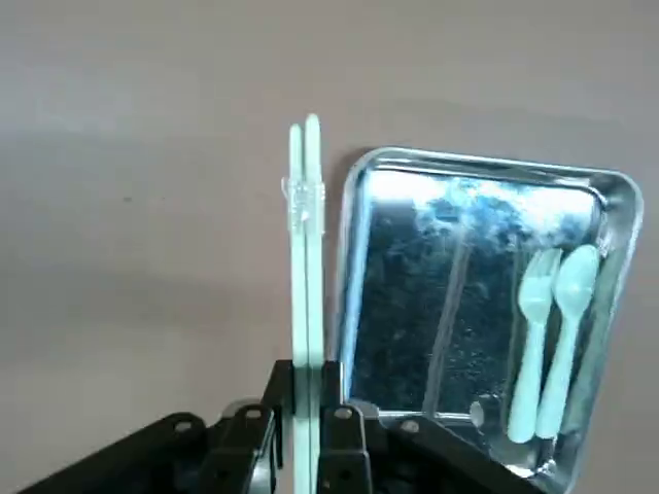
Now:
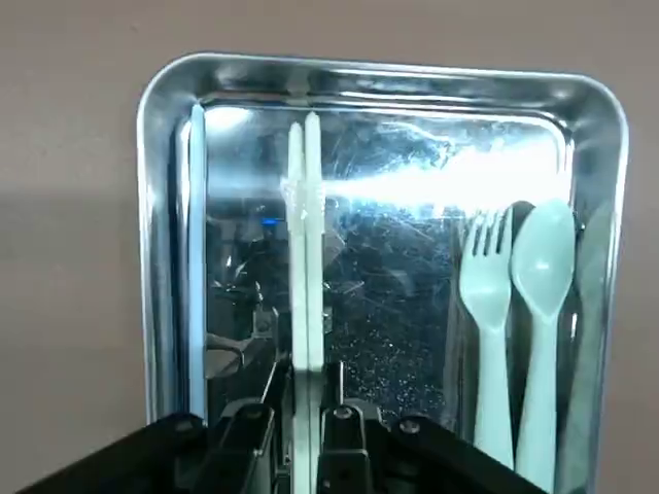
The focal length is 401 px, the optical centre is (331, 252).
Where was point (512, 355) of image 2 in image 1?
[546, 342]
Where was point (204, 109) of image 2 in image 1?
[372, 172]
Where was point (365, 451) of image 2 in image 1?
on the gripper
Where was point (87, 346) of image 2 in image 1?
[278, 318]
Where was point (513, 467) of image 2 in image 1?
[538, 412]
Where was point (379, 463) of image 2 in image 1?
on the gripper
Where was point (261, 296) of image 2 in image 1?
[394, 294]
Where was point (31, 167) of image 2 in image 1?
[257, 201]
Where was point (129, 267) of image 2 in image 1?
hidden
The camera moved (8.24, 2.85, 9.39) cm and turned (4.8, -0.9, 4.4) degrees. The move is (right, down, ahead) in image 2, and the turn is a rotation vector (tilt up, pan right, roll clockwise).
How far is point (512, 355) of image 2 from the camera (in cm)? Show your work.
Match in image 1: (546, 342)
Lens distortion: small
Without the rotation = (546, 342) rotated by (-4.8, 0.9, -4.4) degrees = (567, 361)
Shift in x = 567 − 512 = 55 px
Pixels from centre = 567 − 331 = 236 px
Depth = (focal length × move right − pixels from centre × move ahead) / shift = (401 × 8.24 − 236 × 9.39) / 55 = (3304.24 − 2216.04) / 55 = 1088.2 / 55 = 19.8 cm
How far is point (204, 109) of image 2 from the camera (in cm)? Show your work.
Match in image 1: (372, 172)
Lens distortion: small
Without the rotation = (372, 172) rotated by (-4.8, 0.9, -4.4) degrees = (373, 203)
Shift in x = 373 − 204 = 169 px
Pixels from centre = 373 − 331 = 42 px
Depth = (focal length × move right − pixels from centre × move ahead) / shift = (401 × 8.24 − 42 × 9.39) / 169 = (3304.24 − 394.38) / 169 = 2909.86 / 169 = 17.2 cm
